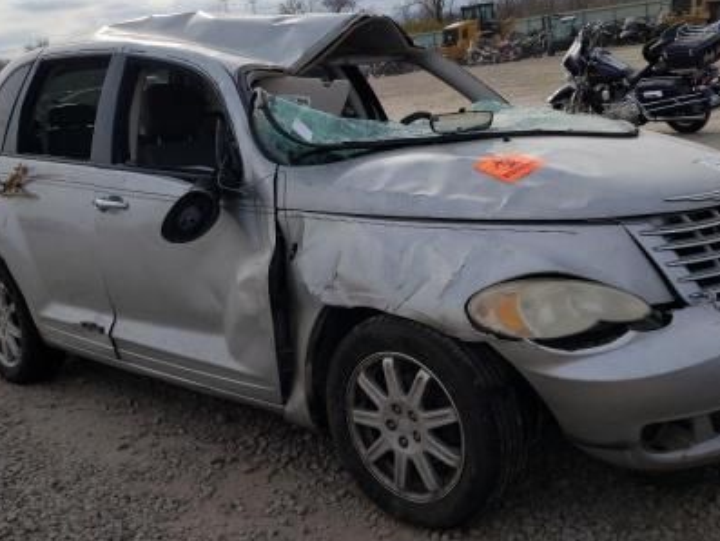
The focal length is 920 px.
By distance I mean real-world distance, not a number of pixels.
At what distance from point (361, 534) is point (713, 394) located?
1.32m

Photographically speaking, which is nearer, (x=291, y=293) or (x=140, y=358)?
(x=291, y=293)

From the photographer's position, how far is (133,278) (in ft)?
13.3

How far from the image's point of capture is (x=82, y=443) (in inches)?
172

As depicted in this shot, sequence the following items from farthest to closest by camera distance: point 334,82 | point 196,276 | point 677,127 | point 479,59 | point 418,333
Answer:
point 479,59 > point 677,127 > point 334,82 > point 196,276 > point 418,333

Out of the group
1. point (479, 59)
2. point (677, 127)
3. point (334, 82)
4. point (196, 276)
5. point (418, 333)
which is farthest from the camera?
point (479, 59)

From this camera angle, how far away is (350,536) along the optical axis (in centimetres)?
326

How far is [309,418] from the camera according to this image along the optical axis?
3437 mm

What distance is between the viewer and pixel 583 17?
1796 inches

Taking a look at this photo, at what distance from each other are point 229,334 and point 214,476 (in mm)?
648

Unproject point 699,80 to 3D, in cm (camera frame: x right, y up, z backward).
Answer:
(422, 236, -1120)

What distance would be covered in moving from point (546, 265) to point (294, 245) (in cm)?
100

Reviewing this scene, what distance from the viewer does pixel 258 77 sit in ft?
12.5

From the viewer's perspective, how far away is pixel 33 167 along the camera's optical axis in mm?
4631

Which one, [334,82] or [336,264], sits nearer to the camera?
[336,264]

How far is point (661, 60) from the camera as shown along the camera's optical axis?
37.3 feet

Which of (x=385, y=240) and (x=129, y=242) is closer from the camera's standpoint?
(x=385, y=240)

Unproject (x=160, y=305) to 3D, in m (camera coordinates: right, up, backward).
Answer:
(-0.85, -0.15, -3.97)

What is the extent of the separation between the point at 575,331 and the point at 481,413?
0.39 m

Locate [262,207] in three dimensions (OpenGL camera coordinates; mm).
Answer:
(-368, 236, -3489)

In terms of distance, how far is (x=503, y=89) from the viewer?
2458 centimetres

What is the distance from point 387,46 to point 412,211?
5.77 feet

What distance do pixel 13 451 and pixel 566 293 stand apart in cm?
288
